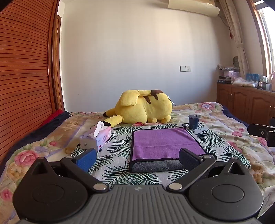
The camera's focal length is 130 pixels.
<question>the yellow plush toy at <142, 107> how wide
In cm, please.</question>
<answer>21.3 cm</answer>
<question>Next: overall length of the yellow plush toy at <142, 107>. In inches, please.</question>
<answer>14.7 in</answer>
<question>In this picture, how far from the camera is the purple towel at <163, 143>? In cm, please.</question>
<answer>50.7 cm</answer>
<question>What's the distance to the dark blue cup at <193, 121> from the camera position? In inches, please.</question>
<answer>24.8 in</answer>
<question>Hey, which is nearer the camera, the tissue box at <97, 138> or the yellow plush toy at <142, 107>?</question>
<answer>the tissue box</answer>
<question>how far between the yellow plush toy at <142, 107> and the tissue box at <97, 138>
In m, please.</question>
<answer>0.408 m</answer>
